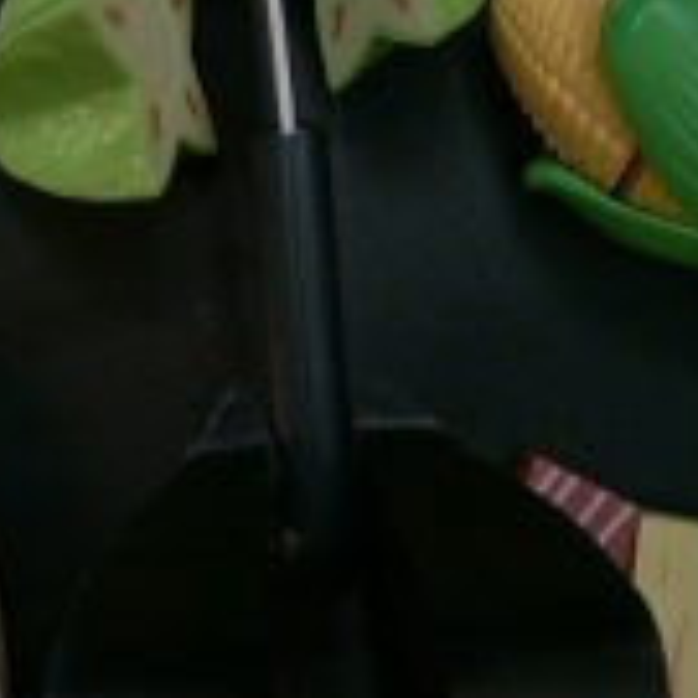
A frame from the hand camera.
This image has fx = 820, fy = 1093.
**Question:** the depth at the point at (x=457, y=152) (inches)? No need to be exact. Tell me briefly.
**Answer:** The camera is 7 inches from the point at (x=457, y=152).

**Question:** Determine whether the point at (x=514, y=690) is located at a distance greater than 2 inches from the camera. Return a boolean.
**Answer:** true

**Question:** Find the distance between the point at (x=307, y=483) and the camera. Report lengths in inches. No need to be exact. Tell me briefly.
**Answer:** The camera is 5 inches from the point at (x=307, y=483).

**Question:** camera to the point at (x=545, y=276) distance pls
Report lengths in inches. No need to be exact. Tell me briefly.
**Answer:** I'd estimate 7 inches.

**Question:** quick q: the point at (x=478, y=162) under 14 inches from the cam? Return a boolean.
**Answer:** true

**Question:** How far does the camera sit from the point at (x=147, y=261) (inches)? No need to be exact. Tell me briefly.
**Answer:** The point at (x=147, y=261) sits about 7 inches away.

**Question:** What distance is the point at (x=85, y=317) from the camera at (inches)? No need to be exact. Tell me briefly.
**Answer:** Roughly 7 inches from the viewpoint.

